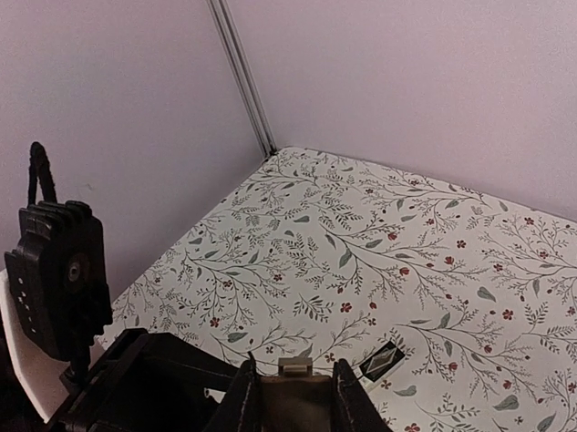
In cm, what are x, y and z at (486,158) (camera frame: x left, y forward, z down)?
(-35.2, 47.1, -10.2)

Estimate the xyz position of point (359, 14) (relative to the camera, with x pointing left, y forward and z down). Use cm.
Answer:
(-12.1, 44.6, -34.5)

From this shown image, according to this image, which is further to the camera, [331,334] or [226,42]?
[226,42]

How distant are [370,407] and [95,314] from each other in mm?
100

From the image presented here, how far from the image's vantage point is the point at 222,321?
1.535 feet

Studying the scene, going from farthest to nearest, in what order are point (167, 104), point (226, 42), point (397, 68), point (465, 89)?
point (226, 42) > point (167, 104) > point (397, 68) > point (465, 89)

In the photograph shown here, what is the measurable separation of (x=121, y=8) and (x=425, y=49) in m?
0.558

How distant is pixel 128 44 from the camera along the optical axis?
19.14 inches

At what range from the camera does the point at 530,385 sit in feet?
0.854

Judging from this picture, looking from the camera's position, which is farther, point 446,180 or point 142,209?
point 142,209

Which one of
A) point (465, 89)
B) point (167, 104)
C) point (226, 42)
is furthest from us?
point (226, 42)

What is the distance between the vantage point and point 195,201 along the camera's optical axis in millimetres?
721

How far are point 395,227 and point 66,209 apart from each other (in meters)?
0.497

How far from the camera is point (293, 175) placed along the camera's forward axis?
70.5 cm

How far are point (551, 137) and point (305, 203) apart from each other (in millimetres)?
472

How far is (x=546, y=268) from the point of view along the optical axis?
1.175 feet

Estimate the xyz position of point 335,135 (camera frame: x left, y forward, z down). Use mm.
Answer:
(-107, 680, -181)

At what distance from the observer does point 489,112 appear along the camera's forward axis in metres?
0.417

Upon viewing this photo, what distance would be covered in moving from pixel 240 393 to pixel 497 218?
53.8 centimetres

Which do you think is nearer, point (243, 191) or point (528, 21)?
point (528, 21)

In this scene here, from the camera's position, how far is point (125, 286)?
0.618 meters

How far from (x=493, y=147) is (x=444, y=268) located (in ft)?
0.762

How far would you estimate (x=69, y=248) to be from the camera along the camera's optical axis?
84mm
